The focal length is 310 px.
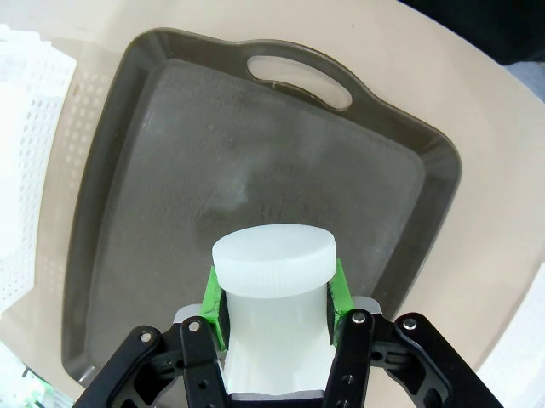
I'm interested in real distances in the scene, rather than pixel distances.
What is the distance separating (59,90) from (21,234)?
0.150 meters

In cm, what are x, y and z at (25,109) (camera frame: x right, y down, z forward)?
(-21.2, -8.8, 19.1)

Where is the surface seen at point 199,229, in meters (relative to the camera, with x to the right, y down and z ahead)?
(-0.060, 0.014, 0.250)

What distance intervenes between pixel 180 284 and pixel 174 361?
0.168 meters

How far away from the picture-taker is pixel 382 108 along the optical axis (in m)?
0.200

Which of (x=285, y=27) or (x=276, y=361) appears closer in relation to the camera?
(x=276, y=361)

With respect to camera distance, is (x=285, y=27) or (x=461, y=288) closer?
(x=285, y=27)

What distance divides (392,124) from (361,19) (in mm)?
98

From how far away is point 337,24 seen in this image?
0.218 m

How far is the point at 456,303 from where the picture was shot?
0.821 ft

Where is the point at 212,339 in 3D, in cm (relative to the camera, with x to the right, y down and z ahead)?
(-2.1, 4.4, 9.9)

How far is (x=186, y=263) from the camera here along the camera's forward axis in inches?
10.08

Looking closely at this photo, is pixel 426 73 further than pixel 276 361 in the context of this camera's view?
Yes

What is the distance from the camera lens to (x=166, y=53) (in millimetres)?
219

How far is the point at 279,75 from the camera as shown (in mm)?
220

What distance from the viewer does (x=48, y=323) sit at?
0.958 ft

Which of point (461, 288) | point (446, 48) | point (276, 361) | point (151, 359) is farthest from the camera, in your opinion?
point (461, 288)

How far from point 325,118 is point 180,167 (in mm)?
121

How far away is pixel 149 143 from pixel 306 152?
0.131 metres

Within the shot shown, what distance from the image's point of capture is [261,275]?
116 millimetres

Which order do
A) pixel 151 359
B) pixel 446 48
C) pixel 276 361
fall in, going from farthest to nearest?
pixel 446 48 > pixel 276 361 > pixel 151 359

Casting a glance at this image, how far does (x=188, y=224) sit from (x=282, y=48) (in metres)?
0.156

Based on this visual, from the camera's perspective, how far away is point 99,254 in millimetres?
259
